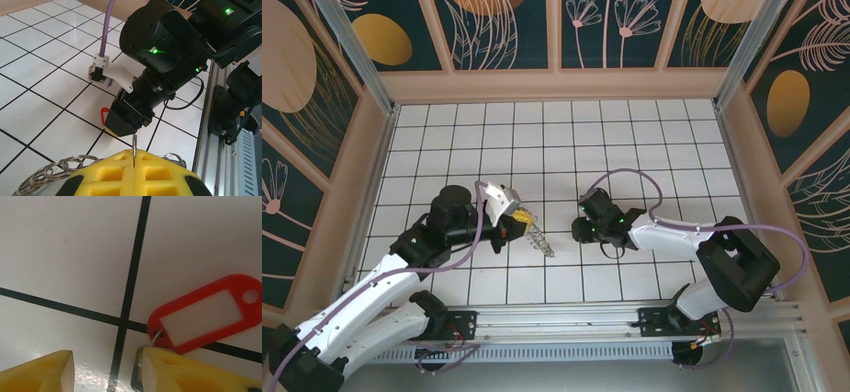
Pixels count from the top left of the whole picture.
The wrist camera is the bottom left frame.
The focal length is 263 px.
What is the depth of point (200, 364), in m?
0.076
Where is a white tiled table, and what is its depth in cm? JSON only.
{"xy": [50, 205], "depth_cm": 13.0}
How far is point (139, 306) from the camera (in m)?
0.116
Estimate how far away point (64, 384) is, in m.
0.077
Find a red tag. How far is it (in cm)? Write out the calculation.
Pixel: (211, 312)
Edges: (199, 289), (219, 339)
Size in pixels = √((219 − 199)² + (339 − 289)²) = 54 px
Physical size ≈ 2.2 cm
Distance = focal length × physical size ÷ size in pixels = 263 × 2.2 ÷ 54 = 10.7 cm
